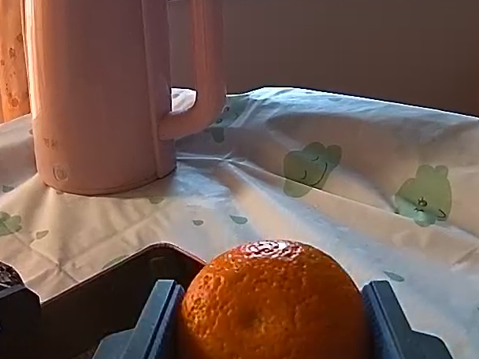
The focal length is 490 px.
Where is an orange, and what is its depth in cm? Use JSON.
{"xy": [273, 326], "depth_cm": 9.5}
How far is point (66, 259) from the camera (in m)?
0.310
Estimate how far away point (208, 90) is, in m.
0.388
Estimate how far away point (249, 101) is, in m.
0.458
